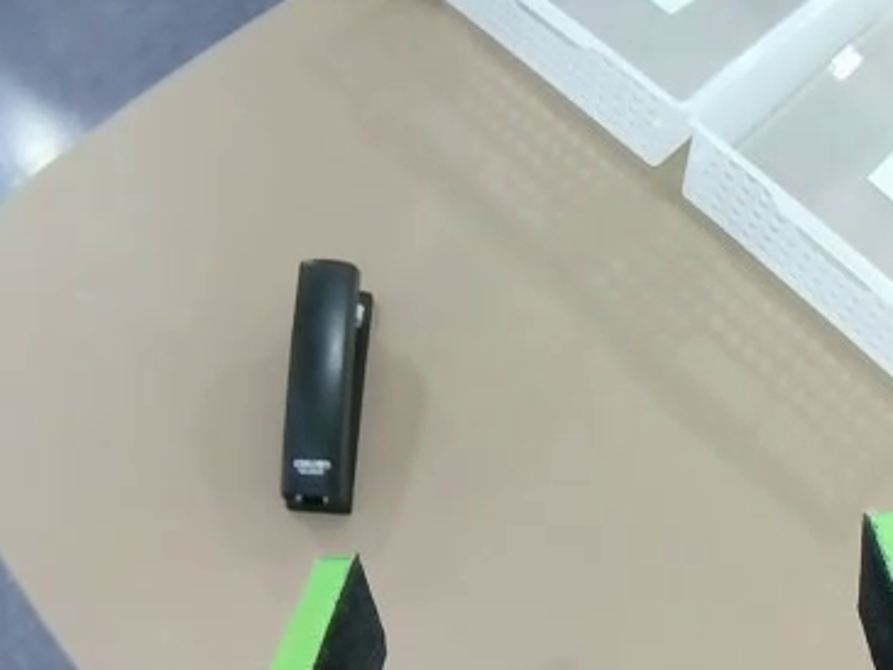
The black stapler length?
11.6 cm.
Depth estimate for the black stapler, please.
40.3 cm.
